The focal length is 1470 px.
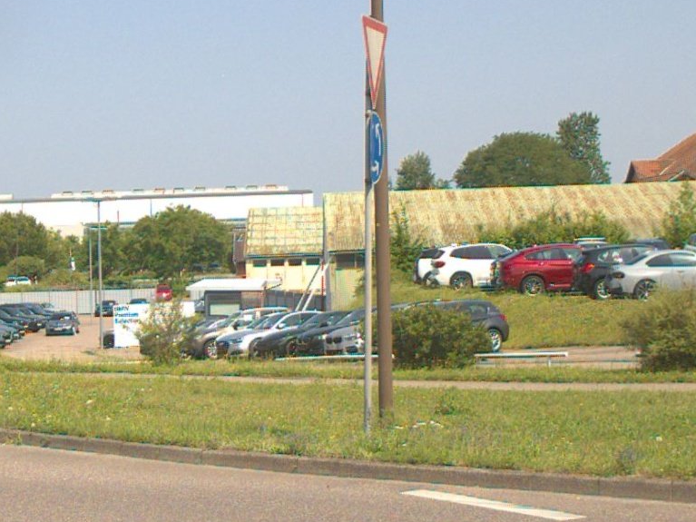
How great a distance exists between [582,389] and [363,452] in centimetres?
963

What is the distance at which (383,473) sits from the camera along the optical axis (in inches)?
451

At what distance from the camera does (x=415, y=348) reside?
2770 centimetres

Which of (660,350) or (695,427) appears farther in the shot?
(660,350)

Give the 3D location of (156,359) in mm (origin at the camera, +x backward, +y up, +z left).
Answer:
(-29637, -1924, 3902)

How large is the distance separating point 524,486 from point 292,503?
6.00 feet

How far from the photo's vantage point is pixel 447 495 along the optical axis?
33.9 ft

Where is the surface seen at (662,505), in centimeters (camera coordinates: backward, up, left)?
(-992, -153, -206)

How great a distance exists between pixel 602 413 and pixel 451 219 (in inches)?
2451

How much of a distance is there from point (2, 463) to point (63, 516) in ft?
10.5

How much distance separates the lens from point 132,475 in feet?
38.3

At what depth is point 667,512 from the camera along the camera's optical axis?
9.71m

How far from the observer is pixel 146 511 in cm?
963

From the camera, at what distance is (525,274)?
48200 mm

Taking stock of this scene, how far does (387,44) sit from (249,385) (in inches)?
465

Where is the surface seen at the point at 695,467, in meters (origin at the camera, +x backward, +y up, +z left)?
(-10.47, -1.37, -2.39)

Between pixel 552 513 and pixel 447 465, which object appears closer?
pixel 552 513

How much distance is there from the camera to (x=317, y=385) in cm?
2347

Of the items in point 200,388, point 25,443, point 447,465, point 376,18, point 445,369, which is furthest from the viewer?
point 445,369

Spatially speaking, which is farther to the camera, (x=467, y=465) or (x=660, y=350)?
(x=660, y=350)

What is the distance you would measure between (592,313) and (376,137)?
30.0 meters

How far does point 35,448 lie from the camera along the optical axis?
1367 centimetres

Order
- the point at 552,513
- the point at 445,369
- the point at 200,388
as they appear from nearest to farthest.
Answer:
the point at 552,513 < the point at 200,388 < the point at 445,369
